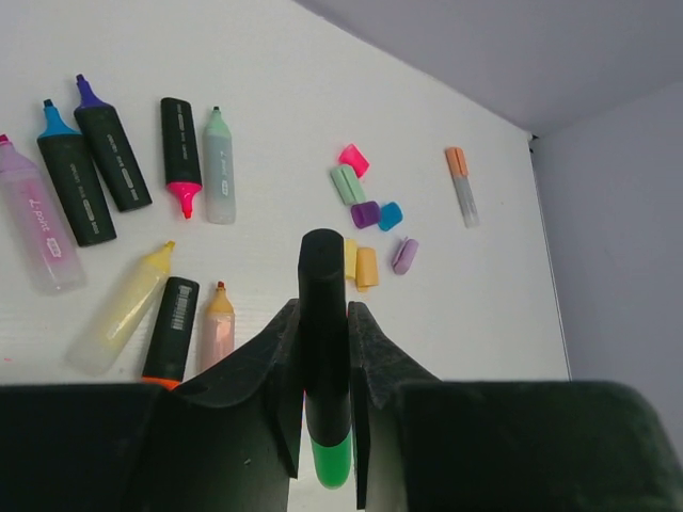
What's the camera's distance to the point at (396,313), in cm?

46.4 centimetres

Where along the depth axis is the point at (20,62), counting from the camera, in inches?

10.8 inches

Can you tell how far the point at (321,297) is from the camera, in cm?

10.9 centimetres

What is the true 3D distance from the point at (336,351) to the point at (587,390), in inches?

3.6 inches

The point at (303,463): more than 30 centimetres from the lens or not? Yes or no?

Yes

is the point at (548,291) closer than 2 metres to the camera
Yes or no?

Yes

